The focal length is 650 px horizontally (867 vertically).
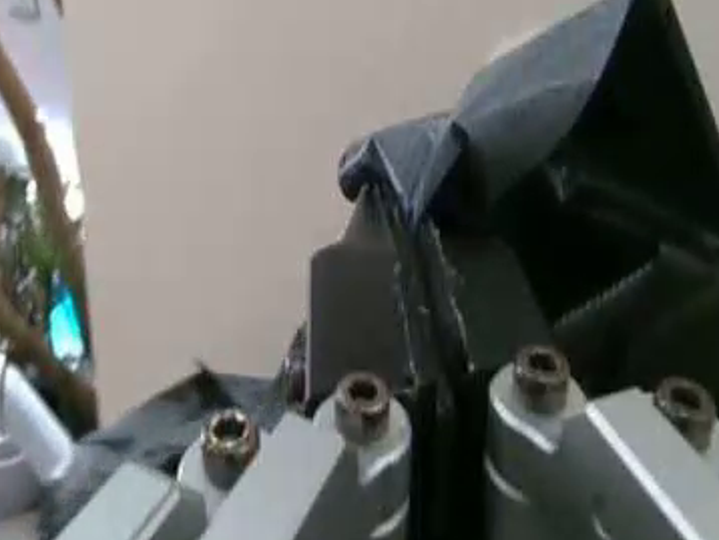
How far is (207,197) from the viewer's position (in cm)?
69.8

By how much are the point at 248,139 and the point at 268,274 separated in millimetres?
108

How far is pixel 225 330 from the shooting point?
0.689m

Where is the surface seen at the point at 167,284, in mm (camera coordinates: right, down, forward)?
(-219, 11, 729)

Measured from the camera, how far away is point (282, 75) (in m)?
0.646

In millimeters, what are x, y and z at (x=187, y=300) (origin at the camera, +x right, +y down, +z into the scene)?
(-192, 24, 716)

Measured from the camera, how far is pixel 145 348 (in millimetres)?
749

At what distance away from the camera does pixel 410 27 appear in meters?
0.578

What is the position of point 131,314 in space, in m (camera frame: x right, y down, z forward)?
(-0.272, 0.039, 0.759)

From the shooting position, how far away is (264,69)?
657 mm

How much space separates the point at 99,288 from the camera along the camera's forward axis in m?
0.780

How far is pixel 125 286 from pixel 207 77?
21.7cm

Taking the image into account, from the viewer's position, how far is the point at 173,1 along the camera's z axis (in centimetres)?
71.6

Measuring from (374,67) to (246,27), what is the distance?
6.25 inches

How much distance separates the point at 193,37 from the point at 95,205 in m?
0.210

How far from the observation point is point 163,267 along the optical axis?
28.82 inches
